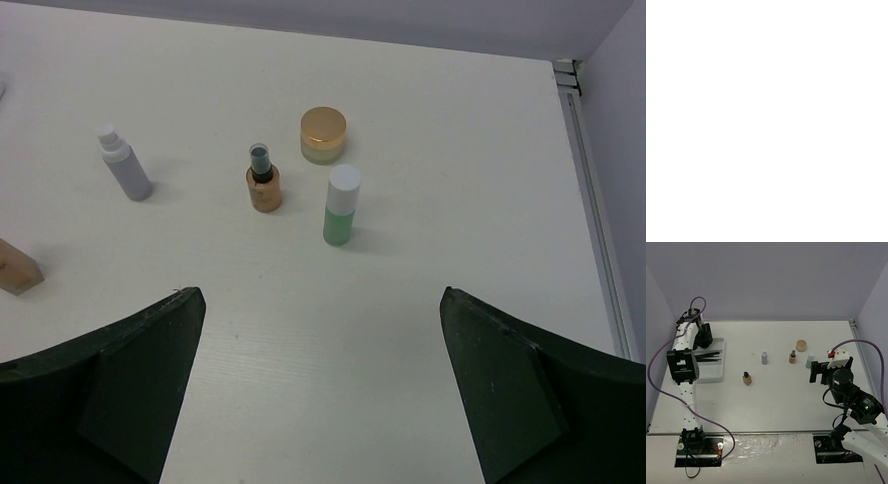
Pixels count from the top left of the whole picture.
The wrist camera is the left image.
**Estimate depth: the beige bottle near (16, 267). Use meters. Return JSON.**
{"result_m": 0.387}

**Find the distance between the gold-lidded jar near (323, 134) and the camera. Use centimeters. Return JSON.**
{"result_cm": 46.9}

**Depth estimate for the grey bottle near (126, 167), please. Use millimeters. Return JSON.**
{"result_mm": 416}

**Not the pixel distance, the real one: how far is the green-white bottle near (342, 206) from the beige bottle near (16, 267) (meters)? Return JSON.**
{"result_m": 0.326}

